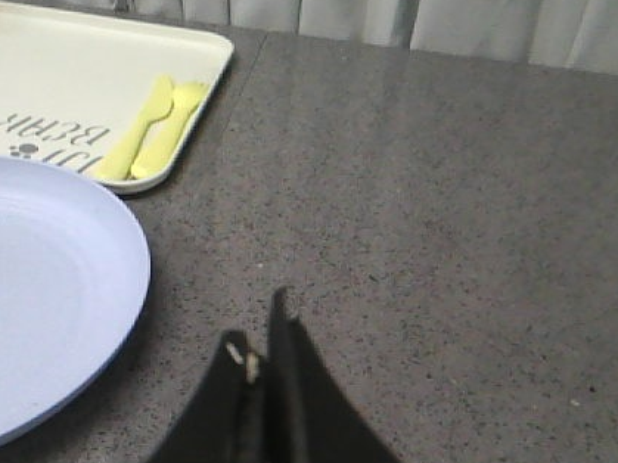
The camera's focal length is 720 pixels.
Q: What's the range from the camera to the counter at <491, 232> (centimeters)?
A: 49
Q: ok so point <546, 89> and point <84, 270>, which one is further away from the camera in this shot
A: point <546, 89>
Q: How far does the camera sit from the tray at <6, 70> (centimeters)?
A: 59
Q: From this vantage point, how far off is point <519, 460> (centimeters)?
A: 35
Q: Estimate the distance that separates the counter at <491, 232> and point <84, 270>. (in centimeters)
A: 26
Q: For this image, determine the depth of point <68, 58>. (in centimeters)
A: 62
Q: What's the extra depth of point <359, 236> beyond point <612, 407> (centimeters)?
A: 9
